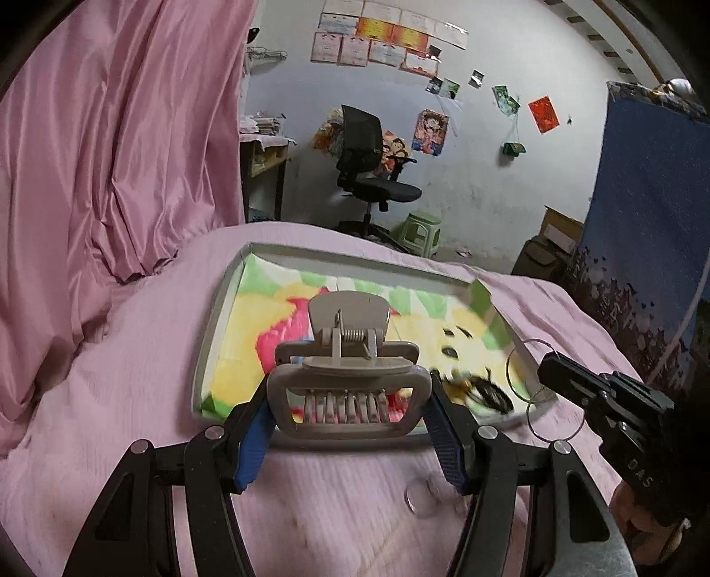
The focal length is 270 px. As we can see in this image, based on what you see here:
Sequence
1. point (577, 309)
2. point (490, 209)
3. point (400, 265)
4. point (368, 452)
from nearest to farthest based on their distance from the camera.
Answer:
point (368, 452) < point (400, 265) < point (577, 309) < point (490, 209)

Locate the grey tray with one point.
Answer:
[220,319]

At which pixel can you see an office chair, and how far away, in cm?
(367, 180), 163.2 cm

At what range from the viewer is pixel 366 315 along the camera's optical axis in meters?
0.11

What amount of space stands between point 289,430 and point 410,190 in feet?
5.92

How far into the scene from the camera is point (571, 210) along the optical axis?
2.07m

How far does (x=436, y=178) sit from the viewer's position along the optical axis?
6.367ft

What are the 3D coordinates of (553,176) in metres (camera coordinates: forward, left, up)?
(1.886, -1.973, 1.291)

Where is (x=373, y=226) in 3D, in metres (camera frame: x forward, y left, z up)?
(1.880, -0.161, 0.589)

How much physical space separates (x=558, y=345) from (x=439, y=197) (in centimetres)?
195.3

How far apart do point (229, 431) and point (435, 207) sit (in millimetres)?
2309

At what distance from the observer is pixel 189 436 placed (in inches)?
5.84

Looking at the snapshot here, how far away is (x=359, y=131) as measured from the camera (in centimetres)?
148.9

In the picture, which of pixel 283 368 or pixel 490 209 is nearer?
pixel 283 368

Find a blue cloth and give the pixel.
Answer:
(643, 222)

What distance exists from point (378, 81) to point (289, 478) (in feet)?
7.32

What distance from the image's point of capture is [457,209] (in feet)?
6.85

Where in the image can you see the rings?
[528,341]

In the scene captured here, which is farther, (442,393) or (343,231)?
(343,231)

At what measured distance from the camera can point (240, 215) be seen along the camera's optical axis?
845 mm

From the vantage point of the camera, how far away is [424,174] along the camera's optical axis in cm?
191.8
